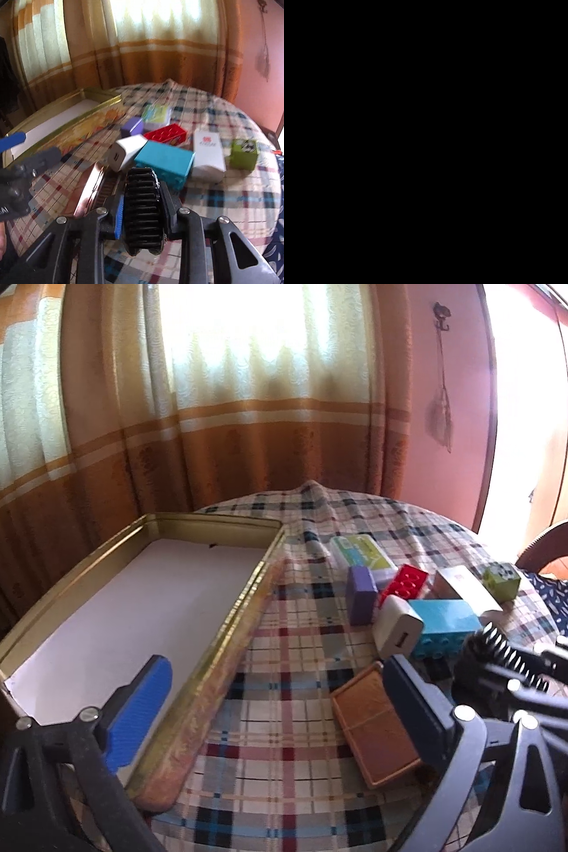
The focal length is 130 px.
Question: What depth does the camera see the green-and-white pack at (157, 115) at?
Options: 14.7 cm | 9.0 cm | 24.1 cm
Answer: 24.1 cm

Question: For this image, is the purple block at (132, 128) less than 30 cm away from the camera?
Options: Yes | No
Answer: Yes

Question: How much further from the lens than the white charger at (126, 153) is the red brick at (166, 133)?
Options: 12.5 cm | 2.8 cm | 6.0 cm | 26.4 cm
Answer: 6.0 cm

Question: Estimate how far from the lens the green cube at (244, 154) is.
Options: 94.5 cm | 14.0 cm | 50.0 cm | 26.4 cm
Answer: 14.0 cm

